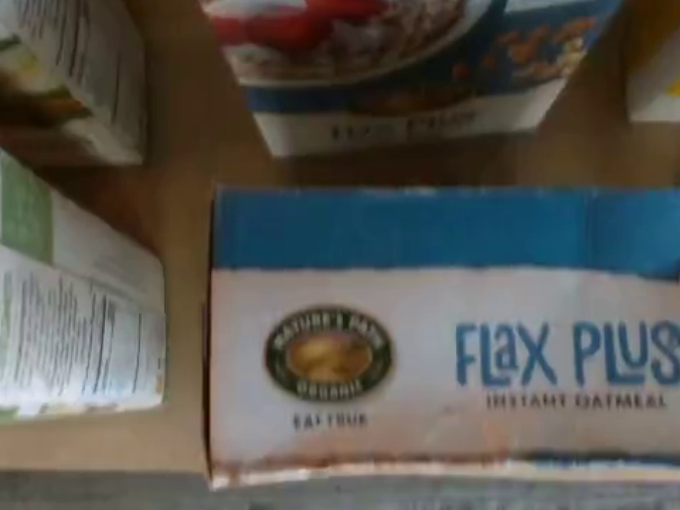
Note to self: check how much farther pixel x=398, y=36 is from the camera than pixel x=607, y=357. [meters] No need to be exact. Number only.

0.07

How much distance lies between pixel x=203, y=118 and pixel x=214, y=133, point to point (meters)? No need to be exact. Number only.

0.01

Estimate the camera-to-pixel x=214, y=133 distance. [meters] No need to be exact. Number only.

0.41

